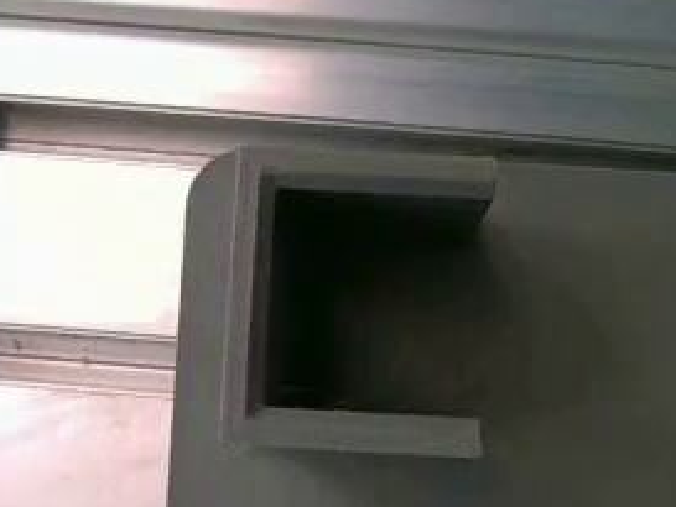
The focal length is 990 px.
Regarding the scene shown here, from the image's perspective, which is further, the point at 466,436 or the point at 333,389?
the point at 333,389

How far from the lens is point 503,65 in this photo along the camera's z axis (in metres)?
0.176

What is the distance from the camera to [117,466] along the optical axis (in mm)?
168

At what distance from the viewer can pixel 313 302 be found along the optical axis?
0.535 feet

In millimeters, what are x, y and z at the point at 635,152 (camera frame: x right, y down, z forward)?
(52, -17, 172)

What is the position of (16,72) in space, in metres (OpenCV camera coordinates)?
(-0.057, -0.031, 0.180)

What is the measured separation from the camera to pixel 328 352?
0.532ft

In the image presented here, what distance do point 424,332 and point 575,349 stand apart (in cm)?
2.5

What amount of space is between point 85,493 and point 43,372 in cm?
2.3

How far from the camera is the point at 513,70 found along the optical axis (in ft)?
0.575

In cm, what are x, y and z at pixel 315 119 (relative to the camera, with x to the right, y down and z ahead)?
(-0.4, -2.3, 17.6)

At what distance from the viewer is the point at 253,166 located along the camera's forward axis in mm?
127

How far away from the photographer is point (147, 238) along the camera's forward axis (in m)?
0.174

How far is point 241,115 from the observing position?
0.580 feet

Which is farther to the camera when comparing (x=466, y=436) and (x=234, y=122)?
(x=234, y=122)

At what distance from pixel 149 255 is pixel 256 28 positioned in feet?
0.146

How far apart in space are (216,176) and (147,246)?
18 mm

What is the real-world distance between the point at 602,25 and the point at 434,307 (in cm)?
5.9

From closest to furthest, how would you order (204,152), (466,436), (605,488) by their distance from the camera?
(466,436), (605,488), (204,152)

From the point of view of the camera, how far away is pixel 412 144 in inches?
6.88

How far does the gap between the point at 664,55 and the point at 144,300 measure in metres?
0.100

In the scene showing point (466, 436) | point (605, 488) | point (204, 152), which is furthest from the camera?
point (204, 152)

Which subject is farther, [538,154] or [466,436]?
[538,154]
